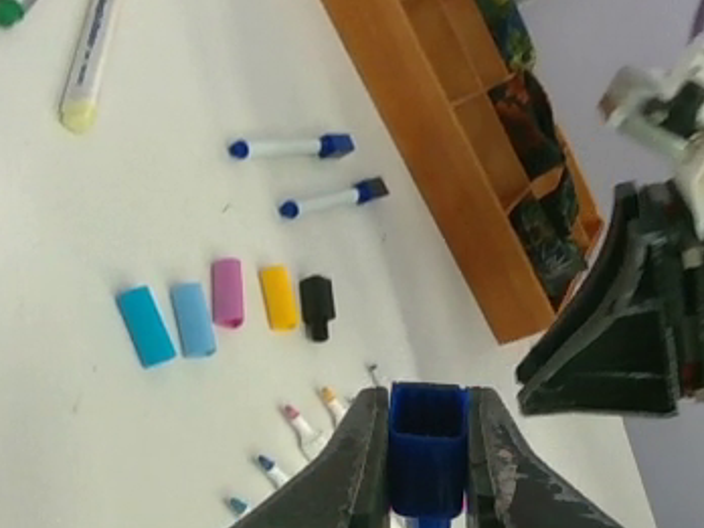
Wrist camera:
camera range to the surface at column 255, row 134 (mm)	430
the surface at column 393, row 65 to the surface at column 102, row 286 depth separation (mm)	235
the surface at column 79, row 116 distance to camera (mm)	324
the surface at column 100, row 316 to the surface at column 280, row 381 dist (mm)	96
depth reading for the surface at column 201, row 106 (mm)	400
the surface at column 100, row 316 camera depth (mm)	304
